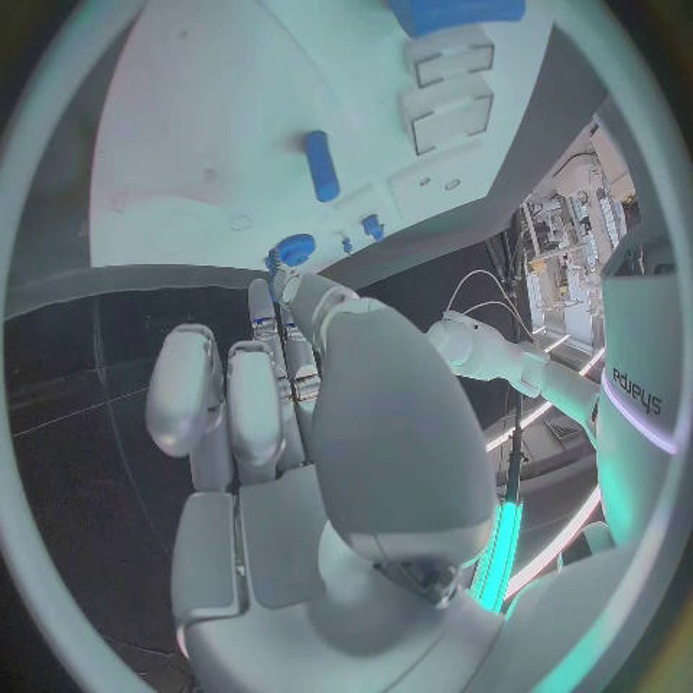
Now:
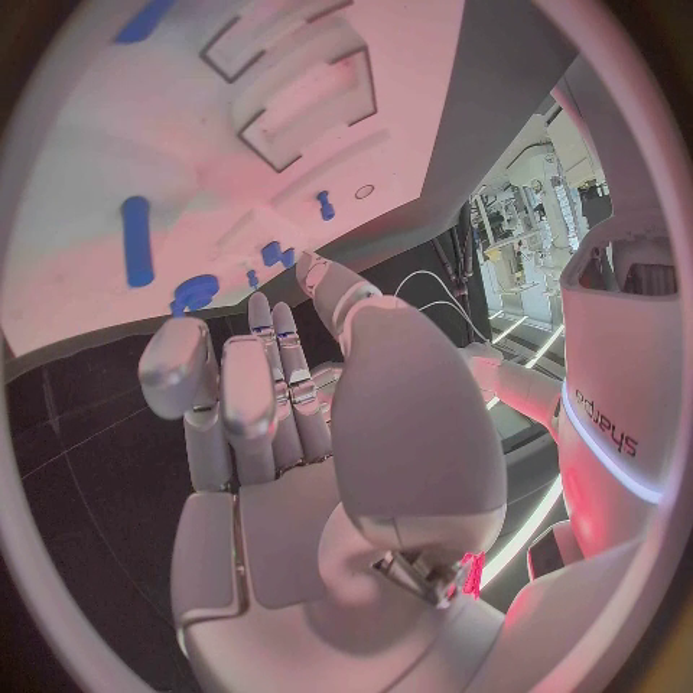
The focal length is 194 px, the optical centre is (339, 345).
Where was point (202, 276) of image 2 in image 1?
[304, 235]
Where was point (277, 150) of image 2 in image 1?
[424, 140]
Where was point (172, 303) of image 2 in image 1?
[268, 258]
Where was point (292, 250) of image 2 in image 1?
[383, 226]
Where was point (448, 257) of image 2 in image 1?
[498, 260]
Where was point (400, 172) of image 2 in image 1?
[479, 173]
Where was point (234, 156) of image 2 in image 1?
[385, 133]
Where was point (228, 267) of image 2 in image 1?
[329, 231]
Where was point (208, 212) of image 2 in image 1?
[344, 172]
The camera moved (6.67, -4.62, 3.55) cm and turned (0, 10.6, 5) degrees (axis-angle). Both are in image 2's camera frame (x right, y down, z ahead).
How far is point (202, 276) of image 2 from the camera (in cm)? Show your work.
Same point in image 1: (304, 235)
Lens distortion: too large to triangulate
Depth ≈ 19.9 cm
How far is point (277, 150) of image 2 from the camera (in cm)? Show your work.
Same point in image 1: (424, 140)
Lens distortion: too large to triangulate
Depth ≈ 8.2 cm
